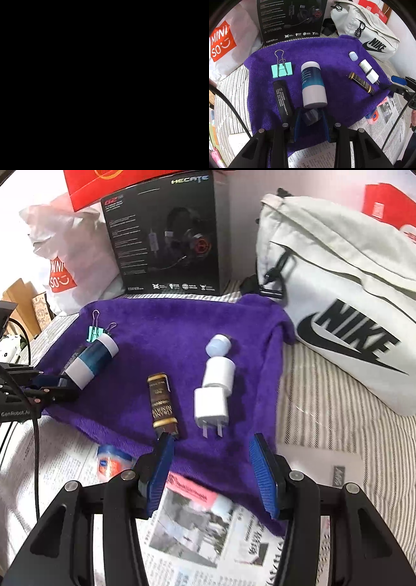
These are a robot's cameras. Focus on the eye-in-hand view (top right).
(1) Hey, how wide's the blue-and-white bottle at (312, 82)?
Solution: 1.3 in
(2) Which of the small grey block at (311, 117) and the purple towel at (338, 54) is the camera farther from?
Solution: The purple towel
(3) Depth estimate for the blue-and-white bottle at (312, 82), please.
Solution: 4.5 in
